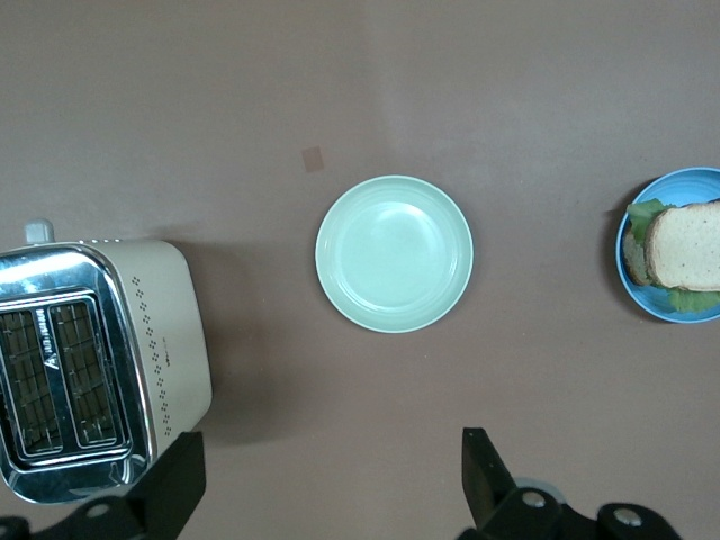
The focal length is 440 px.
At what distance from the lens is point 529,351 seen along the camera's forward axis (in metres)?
0.588

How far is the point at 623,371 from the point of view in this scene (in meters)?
0.591

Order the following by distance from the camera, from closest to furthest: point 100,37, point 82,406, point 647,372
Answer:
point 82,406 → point 100,37 → point 647,372

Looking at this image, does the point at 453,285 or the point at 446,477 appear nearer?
the point at 453,285

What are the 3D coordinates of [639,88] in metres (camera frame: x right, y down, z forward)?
(0.355, -0.240, 0.555)

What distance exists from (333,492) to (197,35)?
0.634 meters

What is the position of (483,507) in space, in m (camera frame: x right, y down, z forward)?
(0.034, 0.066, 0.122)

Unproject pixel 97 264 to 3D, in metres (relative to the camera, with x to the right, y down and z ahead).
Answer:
(-0.242, -0.009, 0.394)

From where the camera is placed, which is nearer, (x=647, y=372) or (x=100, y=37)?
(x=100, y=37)

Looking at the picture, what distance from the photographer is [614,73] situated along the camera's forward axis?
0.553 meters

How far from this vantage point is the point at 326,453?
0.602m

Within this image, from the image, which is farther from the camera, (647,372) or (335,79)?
(647,372)

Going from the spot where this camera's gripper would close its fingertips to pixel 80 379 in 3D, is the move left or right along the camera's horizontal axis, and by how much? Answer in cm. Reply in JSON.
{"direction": "left", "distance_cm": 26.3}

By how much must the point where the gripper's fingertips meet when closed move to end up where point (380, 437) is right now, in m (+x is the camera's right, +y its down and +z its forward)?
(0.034, 0.161, 0.436)

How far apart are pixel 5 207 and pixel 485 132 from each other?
0.635m

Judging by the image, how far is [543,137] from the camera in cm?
56.1

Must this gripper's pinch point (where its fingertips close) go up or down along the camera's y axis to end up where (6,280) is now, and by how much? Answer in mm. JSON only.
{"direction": "up", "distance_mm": 57}

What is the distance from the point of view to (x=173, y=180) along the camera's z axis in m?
0.565

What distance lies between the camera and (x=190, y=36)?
1.796ft

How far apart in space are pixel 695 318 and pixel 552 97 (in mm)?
339

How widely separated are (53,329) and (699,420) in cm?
79.1

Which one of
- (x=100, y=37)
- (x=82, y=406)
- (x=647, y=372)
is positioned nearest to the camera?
(x=82, y=406)

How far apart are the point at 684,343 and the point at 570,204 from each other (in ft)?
0.818

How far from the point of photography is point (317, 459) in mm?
603

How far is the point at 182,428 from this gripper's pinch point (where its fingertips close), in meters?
0.385

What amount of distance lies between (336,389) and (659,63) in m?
0.596

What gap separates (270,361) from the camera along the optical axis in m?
0.589
